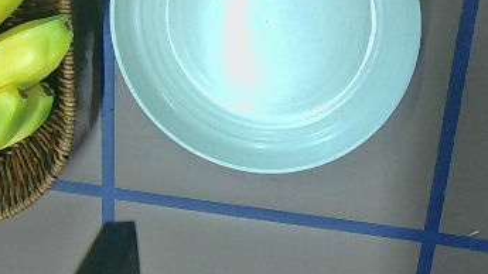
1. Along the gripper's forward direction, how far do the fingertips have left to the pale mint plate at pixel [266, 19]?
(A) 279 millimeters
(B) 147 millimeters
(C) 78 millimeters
(A) 279 millimeters
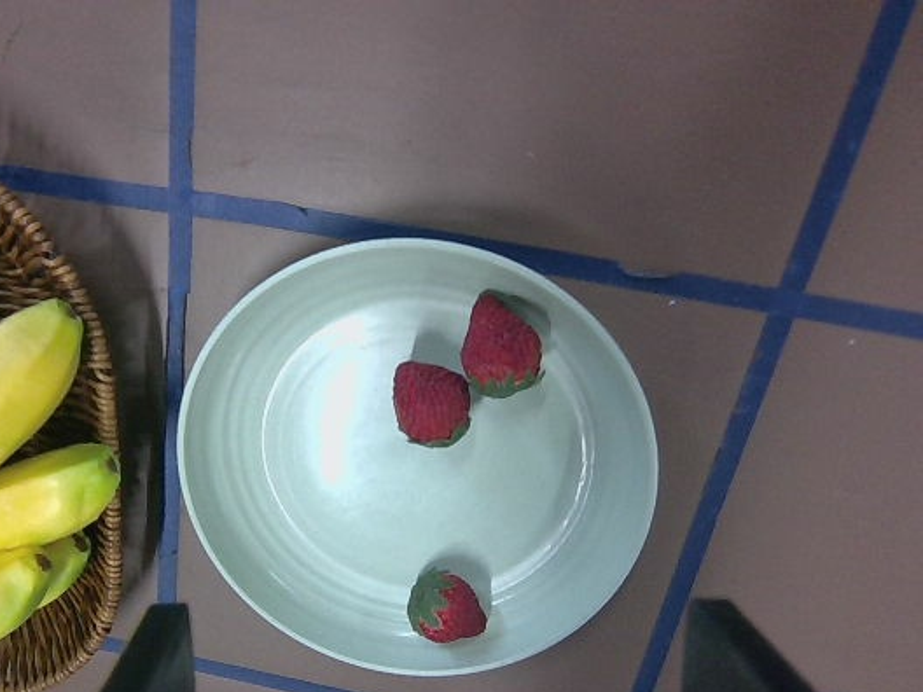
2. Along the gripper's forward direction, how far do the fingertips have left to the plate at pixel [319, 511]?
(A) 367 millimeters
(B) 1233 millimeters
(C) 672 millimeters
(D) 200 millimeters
(D) 200 millimeters
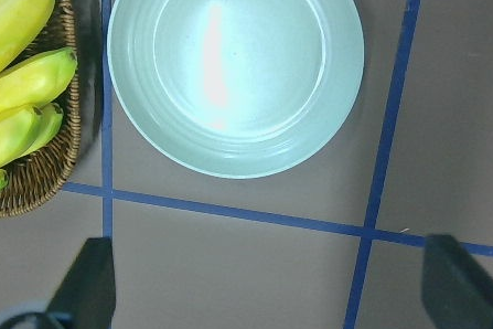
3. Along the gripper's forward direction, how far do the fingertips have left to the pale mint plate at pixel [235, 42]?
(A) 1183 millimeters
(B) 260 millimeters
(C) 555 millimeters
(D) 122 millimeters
(B) 260 millimeters
